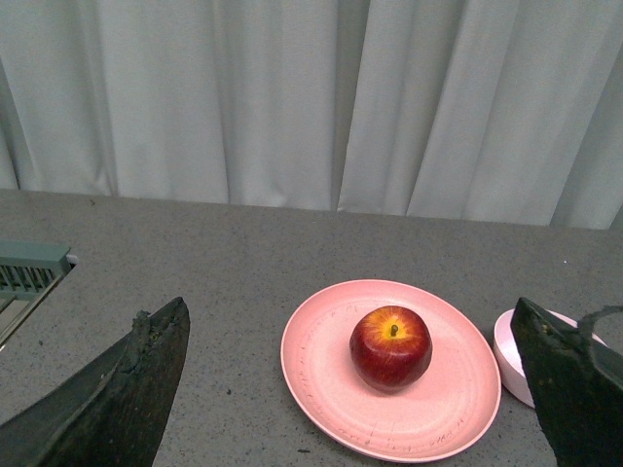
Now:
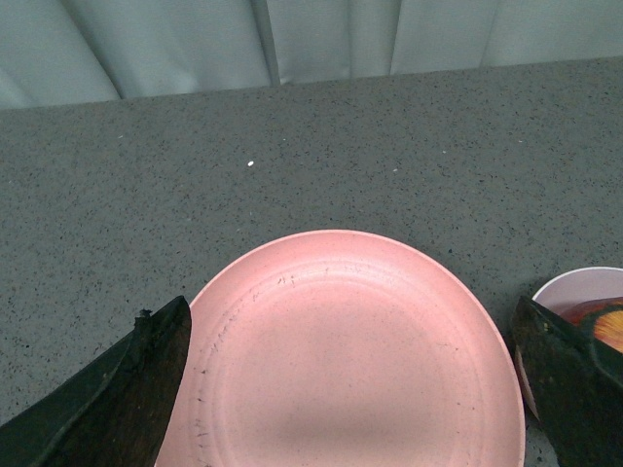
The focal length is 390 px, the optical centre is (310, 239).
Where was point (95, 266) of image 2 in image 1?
[223, 289]
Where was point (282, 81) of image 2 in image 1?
[339, 209]
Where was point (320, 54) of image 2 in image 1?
[366, 197]
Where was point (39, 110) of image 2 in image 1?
[173, 202]
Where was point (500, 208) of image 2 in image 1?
[477, 289]
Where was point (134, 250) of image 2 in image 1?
[249, 284]
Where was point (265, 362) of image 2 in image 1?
[343, 346]
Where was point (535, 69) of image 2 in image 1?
[493, 225]
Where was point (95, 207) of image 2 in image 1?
[219, 258]
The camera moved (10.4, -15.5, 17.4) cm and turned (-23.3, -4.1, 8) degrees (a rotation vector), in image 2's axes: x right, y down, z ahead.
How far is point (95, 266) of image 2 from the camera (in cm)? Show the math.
Same point in image 1: (223, 289)
Lens distortion: small
Corrected for the turn = (223, 289) rotated by (23.3, 4.1, -8) degrees = (247, 138)
Disparity in x = 247 - 95 = 152 px
Pixels from centre = 247 - 310 = -63 px
Depth = (focal length * move right - pixels from centre * move ahead) / disparity = (390 * 10.4 - (-63) * 17.4) / 152 = (4056 - (-1096.2)) / 152 = 5152.2 / 152 = 33.9 cm
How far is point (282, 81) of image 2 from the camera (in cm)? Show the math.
Same point in image 1: (339, 209)
Lens distortion: small
Corrected for the turn = (339, 209) rotated by (23.3, 4.1, -8) degrees = (356, 27)
Disparity in x = 356 - 282 = 74 px
Pixels from centre = 356 - 310 = 46 px
Depth = (focal length * move right - pixels from centre * move ahead) / disparity = (390 * 10.4 - 46 * 17.4) / 74 = (4056 - 800.4) / 74 = 3255.6 / 74 = 44.0 cm
